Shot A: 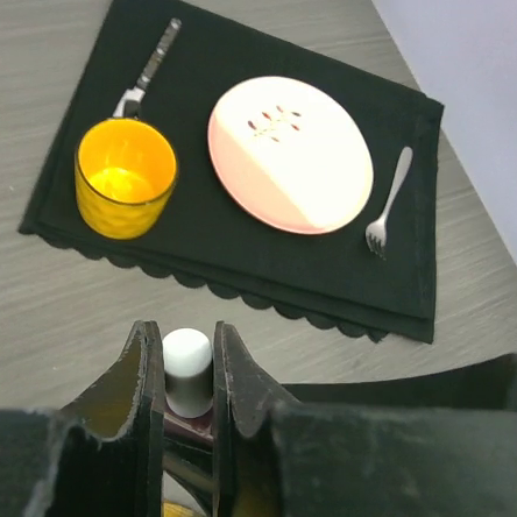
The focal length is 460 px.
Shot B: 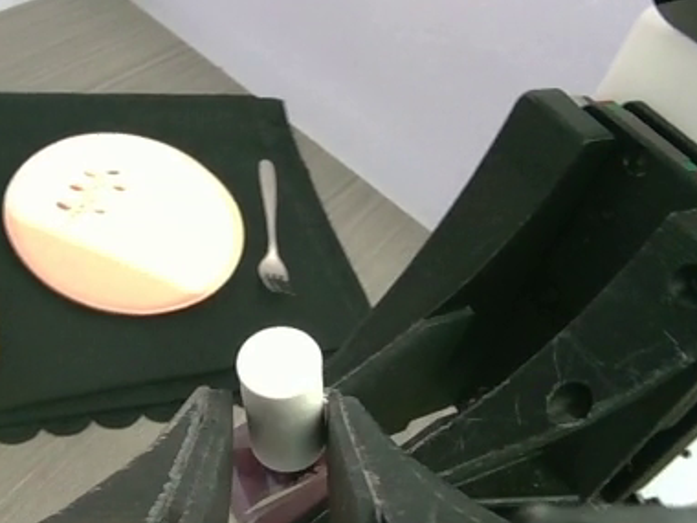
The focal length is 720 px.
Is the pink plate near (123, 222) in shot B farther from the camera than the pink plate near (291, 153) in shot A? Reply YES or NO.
YES
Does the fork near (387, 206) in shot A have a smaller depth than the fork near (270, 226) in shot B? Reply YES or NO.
YES
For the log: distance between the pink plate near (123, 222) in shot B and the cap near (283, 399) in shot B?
54.8 cm
